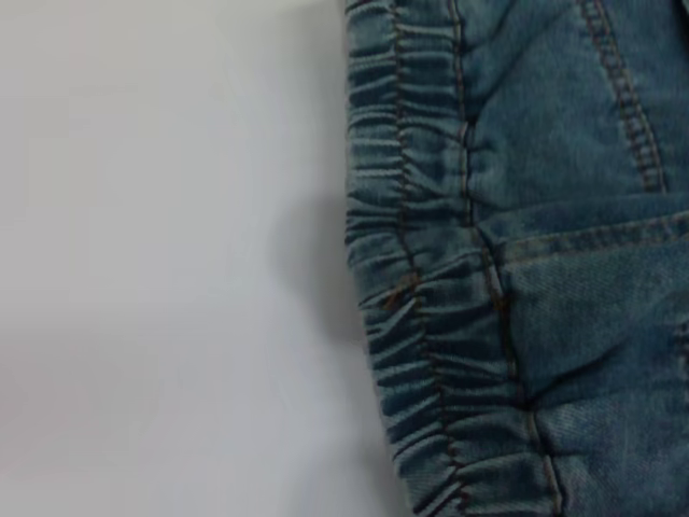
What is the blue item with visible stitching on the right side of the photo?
It appears to be a denim garment.
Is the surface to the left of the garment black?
No, it is white.
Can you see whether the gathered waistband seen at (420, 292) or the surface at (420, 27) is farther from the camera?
surface at (420, 27)
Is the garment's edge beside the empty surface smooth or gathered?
The edge is gathered into many small puckers.
